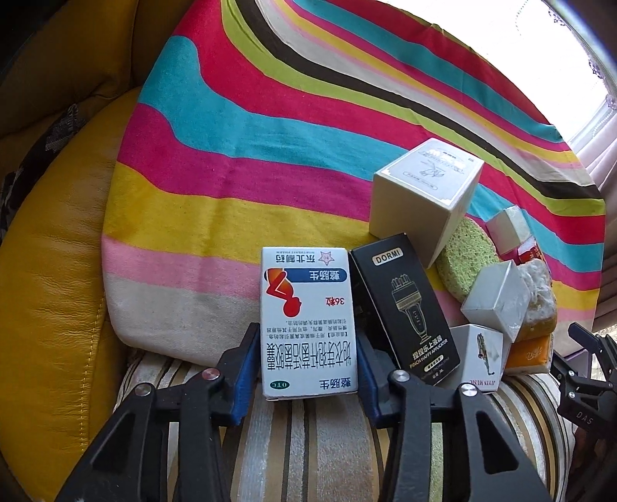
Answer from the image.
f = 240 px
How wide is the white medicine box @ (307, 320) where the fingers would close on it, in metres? approximately 0.039 m
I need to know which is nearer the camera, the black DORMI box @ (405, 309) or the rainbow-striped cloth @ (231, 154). the black DORMI box
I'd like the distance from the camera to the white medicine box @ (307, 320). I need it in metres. approximately 0.095 m
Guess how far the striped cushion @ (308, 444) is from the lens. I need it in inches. approximately 3.6 in
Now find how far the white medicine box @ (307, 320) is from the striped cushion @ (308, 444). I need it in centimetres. approximately 6.3 cm
